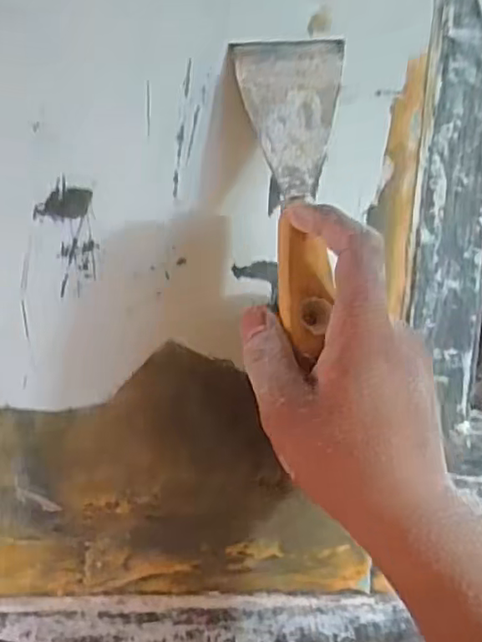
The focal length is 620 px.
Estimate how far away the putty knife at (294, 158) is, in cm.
30.3
